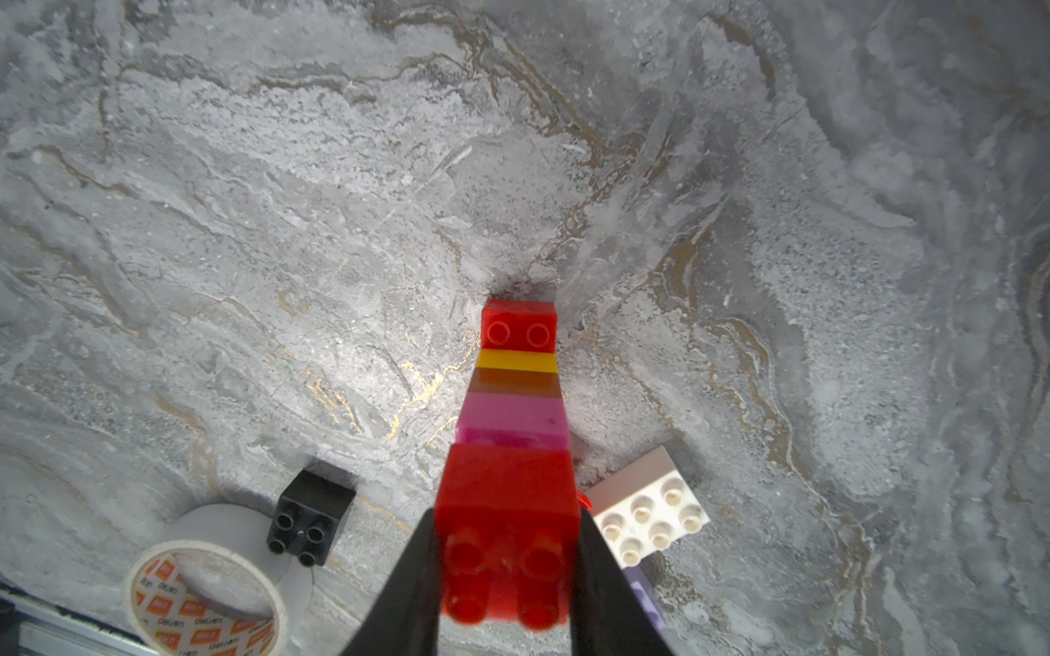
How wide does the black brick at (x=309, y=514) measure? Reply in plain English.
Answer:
That'd be about 30 millimeters.
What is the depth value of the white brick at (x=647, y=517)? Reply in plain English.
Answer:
167 millimeters from the camera.
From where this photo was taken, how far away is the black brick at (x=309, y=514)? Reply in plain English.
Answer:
It's about 176 millimeters away.
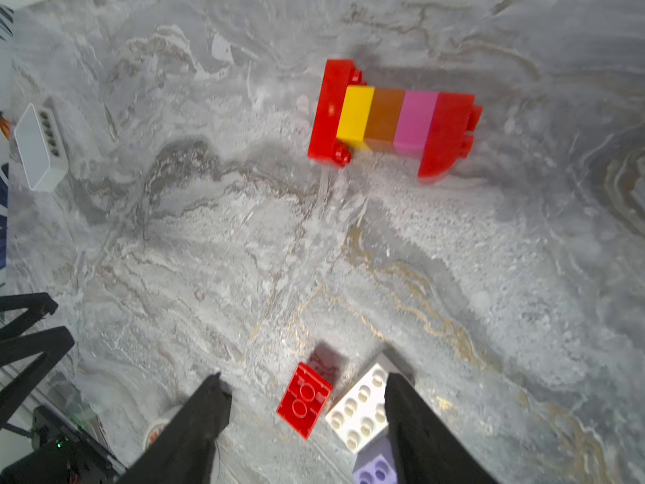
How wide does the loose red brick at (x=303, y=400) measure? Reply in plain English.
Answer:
That'd be about 32 millimeters.
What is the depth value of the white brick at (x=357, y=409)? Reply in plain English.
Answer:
201 millimeters from the camera.
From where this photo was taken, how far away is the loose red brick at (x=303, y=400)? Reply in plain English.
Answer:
It's about 218 millimeters away.
